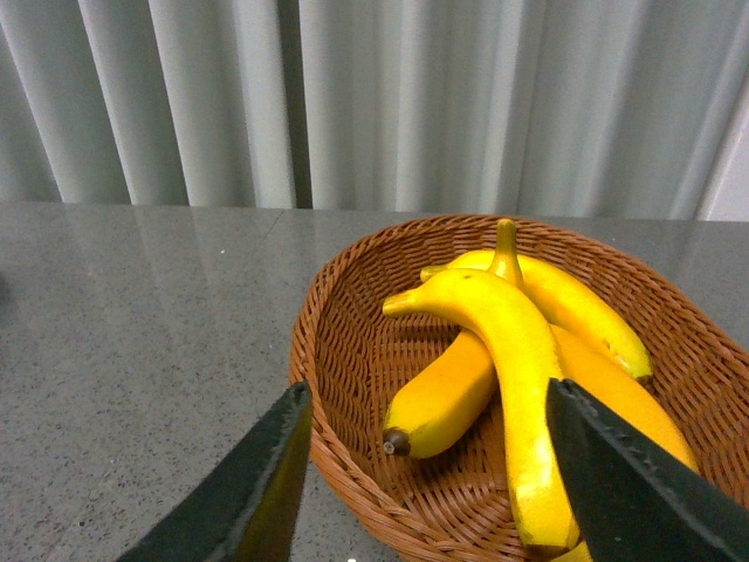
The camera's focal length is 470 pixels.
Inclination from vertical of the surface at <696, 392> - 25°
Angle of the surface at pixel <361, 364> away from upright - 40°
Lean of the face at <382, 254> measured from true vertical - 14°
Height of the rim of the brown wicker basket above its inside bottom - 5.5 cm
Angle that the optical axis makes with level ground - 29°
